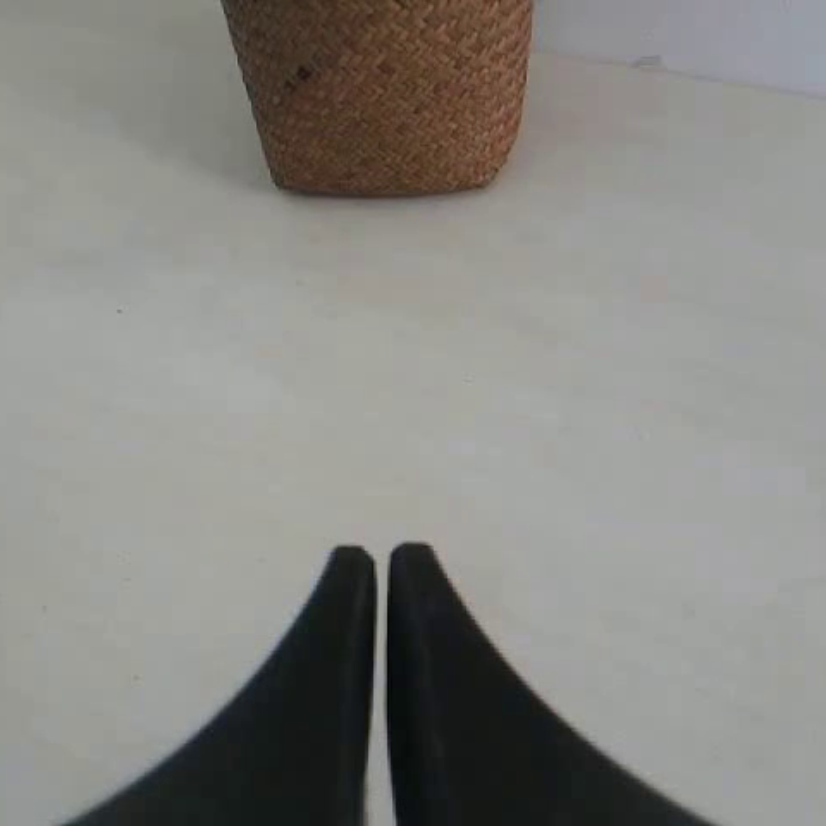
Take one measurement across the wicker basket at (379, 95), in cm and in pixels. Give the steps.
Real span: about 18.1 cm
Edge pixels: (250, 98), (522, 98)
Span in the image = 522 - 250 = 272 px
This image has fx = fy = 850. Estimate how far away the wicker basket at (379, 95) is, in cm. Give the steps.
Distance from the camera = focal length * real span / span in the image = 850 * 18.1 / 272 = 56.6 cm
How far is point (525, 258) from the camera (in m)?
0.55
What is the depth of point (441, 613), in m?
0.10
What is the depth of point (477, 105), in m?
0.55
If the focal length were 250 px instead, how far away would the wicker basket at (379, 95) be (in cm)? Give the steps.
Distance from the camera = focal length * real span / span in the image = 250 * 18.1 / 272 = 16.6 cm
